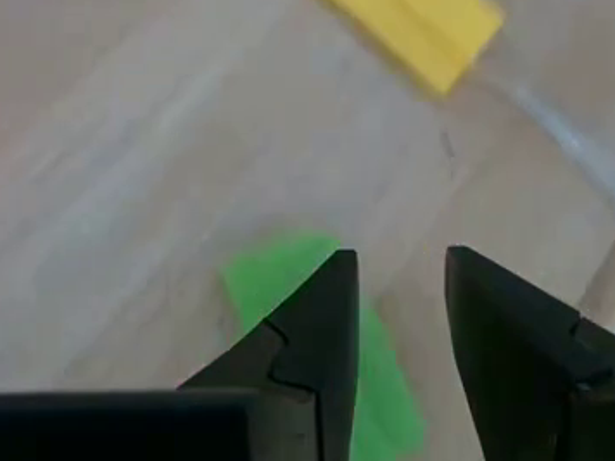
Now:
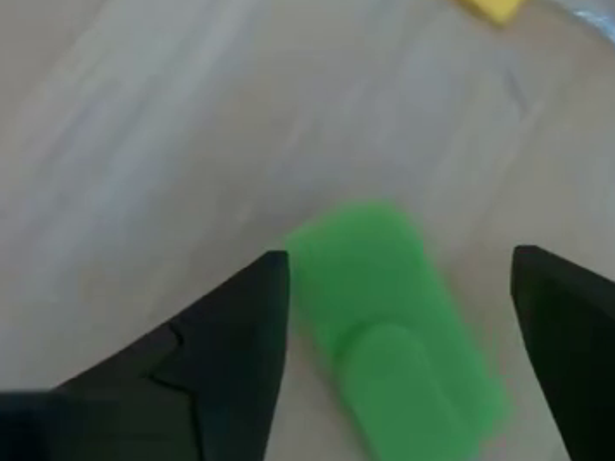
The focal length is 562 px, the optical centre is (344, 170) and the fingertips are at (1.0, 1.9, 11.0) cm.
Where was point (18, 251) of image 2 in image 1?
[4, 256]
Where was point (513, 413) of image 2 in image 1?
[427, 428]
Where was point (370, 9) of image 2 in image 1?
[330, 75]
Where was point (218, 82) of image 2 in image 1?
[195, 125]
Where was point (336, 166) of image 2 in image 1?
[288, 202]
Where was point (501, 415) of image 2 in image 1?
[417, 427]
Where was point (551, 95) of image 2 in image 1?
[480, 159]
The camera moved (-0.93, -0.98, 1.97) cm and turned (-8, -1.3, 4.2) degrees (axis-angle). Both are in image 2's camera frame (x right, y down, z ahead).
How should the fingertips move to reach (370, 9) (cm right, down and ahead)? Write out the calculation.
Same point in image 1: (330, 75)
Lens distortion: small
Corrected for the turn = (330, 75) rotated by (8, 1.3, -4.2) degrees = (332, -7)
Parallax in x = 332 - 370 = -38 px
Pixels from centre = 332 - 344 = -12 px
Depth = (focal length × move right - pixels from centre × move ahead) / parallax = (562 × (-0.93) - (-12) × 1.97) / (-38) = (-522.66 - (-23.64)) / (-38) = -499.02 / (-38) = 13.1 cm
Right of the camera = (x - centre x) × depth / focal length = (370 - 344) × 13.1 / 562 = 0.6 cm
Down from the camera = (y - centre y) × depth / focal length = (9 - 170) × 13.1 / 562 = -3.8 cm
Offset = (right, down, depth) - fingertips = (0.6, -3.8, 13.1) - (1.0, 1.9, 11.0) = (-0.4, -5.7, 2.1) cm
Is that point where the fingertips would close? no
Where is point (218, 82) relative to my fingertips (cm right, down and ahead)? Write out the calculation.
Same point in image 1: (195, 125)
Lens distortion: small
Corrected for the turn = (195, 125) rotated by (8, 1.3, -4.2) degrees = (200, 56)
Parallax in y = 56 - 82 = -26 px
Pixels from centre = 56 - 170 = -114 px
Depth = (focal length × move down - pixels from centre × move ahead) / parallax = (562 × (-0.98) - (-114) × 1.97) / (-26) = (-550.76 - (-224.58)) / (-26) = -326.18 / (-26) = 12.5 cm
Right of the camera = (x - centre x) × depth / focal length = (218 - 344) × 12.5 / 562 = -2.8 cm
Down from the camera = (y - centre y) × depth / focal length = (82 - 170) × 12.5 / 562 = -2.0 cm
Offset = (right, down, depth) - fingertips = (-2.8, -2.0, 12.5) - (1.0, 1.9, 11.0) = (-3.8, -3.9, 1.5) cm
Is that point where the fingertips would close? no
